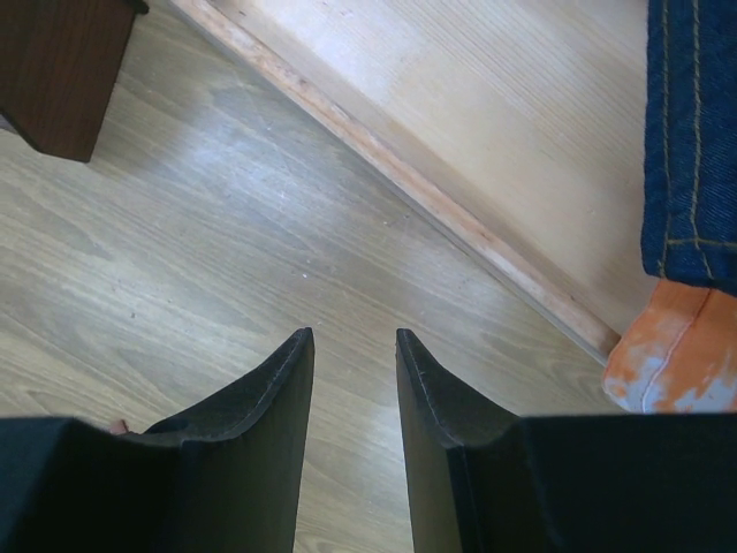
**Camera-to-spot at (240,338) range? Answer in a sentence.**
Along the camera's viewing axis, the spot at (240,338) is 352 mm out.

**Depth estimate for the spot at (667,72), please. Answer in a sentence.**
The estimated depth of the spot at (667,72) from the camera is 158 mm.

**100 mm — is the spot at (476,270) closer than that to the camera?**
no

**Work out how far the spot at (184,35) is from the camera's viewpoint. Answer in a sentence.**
The depth of the spot at (184,35) is 340 mm.

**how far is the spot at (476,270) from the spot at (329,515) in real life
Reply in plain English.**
Straight-line distance, the spot at (329,515) to the spot at (476,270): 225 mm.

